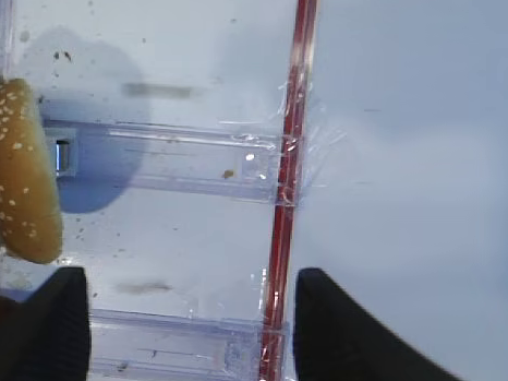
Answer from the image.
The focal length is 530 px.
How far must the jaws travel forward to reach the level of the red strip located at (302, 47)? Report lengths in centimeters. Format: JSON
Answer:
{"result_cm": 19.0}
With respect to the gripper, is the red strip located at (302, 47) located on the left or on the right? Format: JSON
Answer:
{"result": "right"}
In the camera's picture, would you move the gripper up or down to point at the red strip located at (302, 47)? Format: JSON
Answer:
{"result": "up"}
